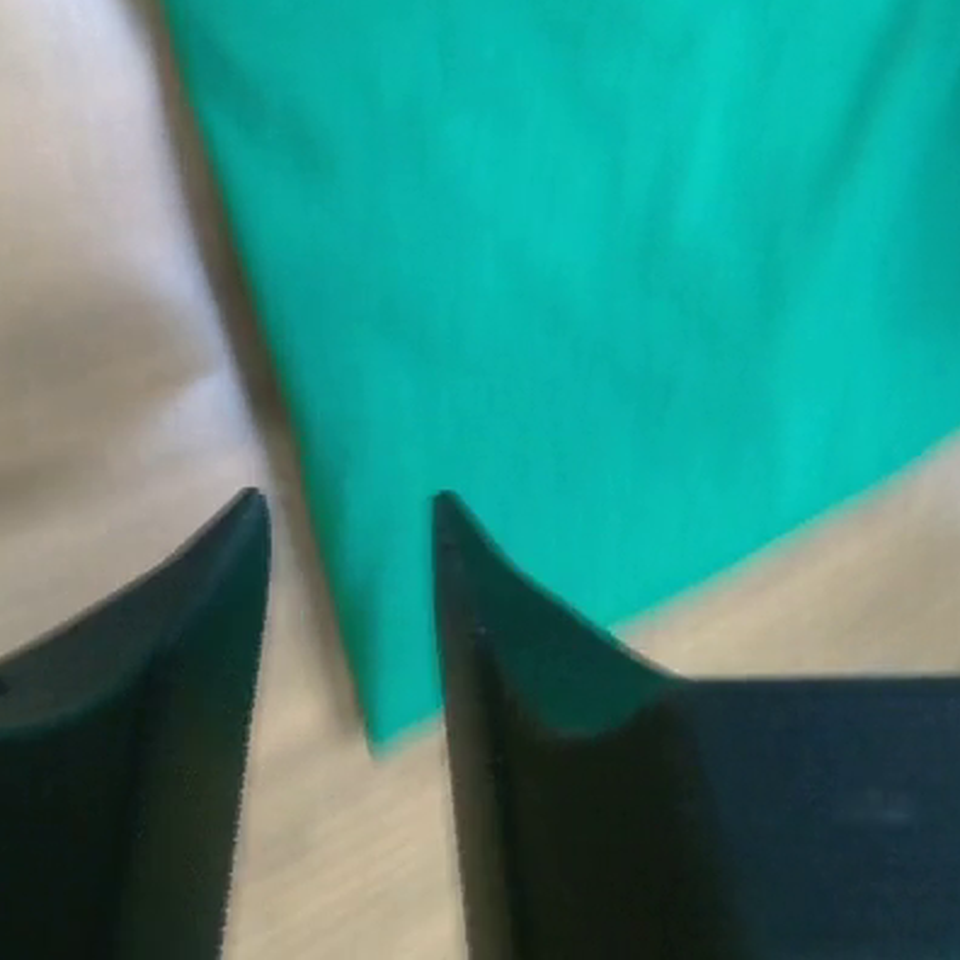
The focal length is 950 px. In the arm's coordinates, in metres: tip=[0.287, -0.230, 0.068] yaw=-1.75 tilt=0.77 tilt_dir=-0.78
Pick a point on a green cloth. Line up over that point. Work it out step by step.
Green cloth: pixel (597, 98)
Going straight down, the gripper lands at: (232, 425)
Error right in the picture ≈ 0.080 m
Error up in the picture ≈ 0.064 m
Picture right, in the arm's axes = (cos(yaw), sin(yaw)) = (cos(-1.75), sin(-1.75)) = (-0.178, -0.984)
Picture up, in the arm's axes = (-sin(yaw), cos(yaw)) = (0.984, -0.178)
Move = error right × picture right + error up × picture up = 0.080 × (-0.178, -0.984) + 0.064 × (0.984, -0.178) = (0.049, -0.090) m
Target = tip + move = (0.287, -0.230) + (0.049, -0.090) = (0.336, -0.320) m
Distance to move = √(0.049² + (-0.090)²) = 0.102 m
Already lined up (within 0.02 m)? 0.102 ≥ 0.02, so no
